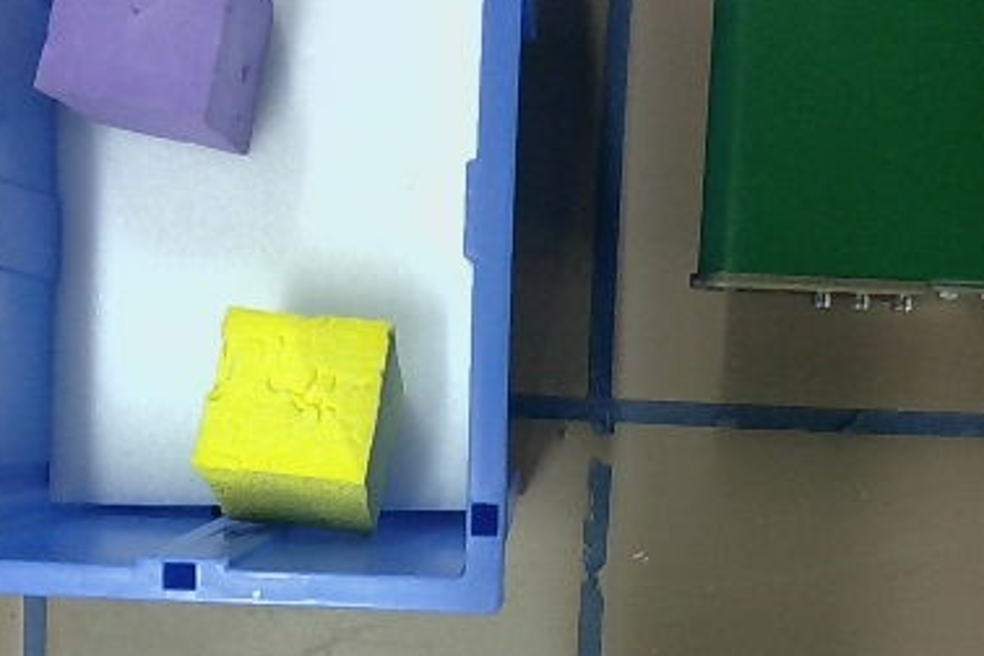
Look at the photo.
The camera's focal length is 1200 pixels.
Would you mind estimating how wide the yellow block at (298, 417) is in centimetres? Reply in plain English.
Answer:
Somewhere near 6.3 centimetres.
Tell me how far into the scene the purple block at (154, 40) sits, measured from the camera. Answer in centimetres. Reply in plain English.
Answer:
Roughly 41.1 centimetres from the viewpoint.
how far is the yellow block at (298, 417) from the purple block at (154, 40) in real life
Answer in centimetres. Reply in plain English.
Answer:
That's roughly 13.8 centimetres.
